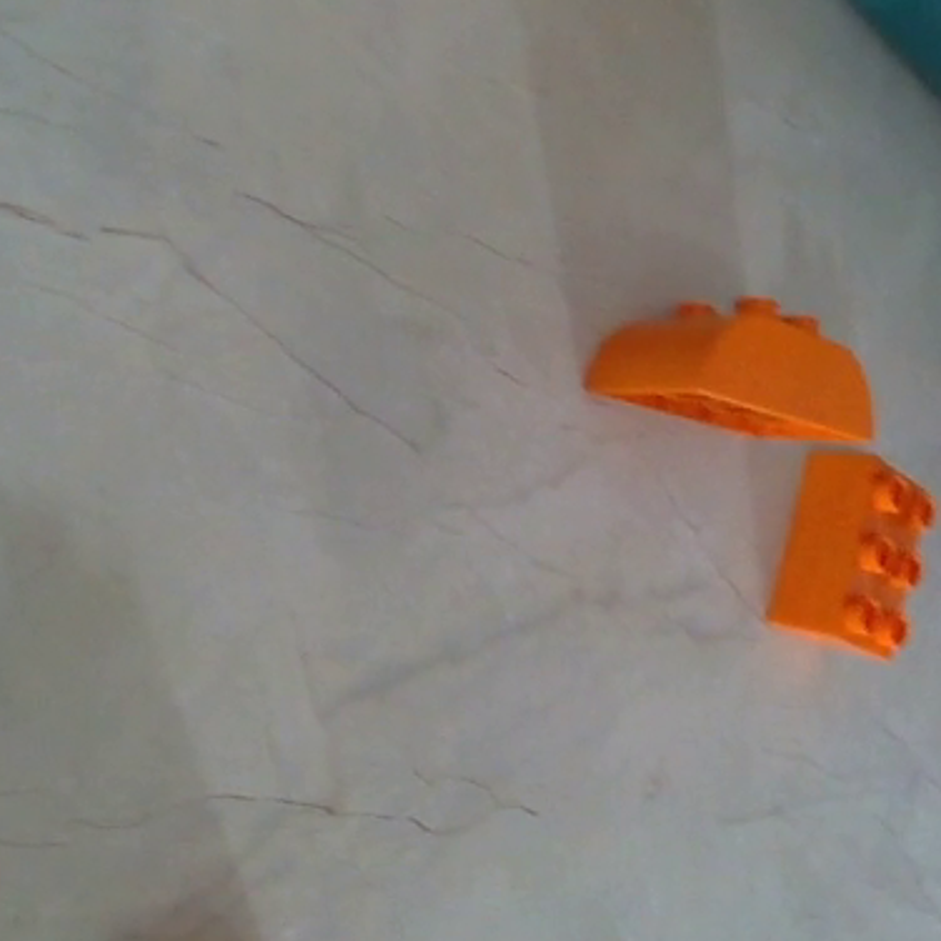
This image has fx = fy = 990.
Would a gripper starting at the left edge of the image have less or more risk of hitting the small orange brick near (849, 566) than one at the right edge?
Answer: less
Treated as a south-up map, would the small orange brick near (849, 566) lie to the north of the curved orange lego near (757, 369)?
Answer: yes
